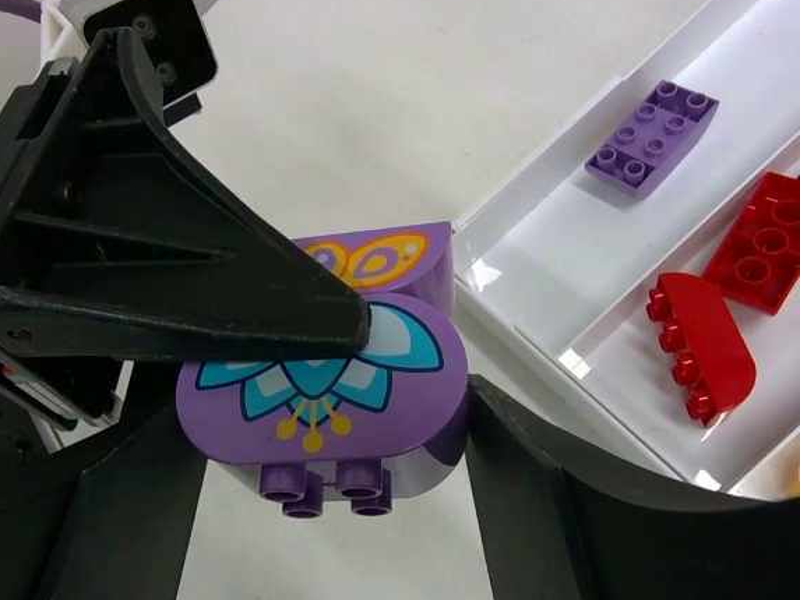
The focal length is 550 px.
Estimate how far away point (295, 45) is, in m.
0.454
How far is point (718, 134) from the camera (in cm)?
28.5
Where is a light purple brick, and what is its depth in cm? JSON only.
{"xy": [651, 136], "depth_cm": 27.7}
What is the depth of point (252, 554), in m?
0.299
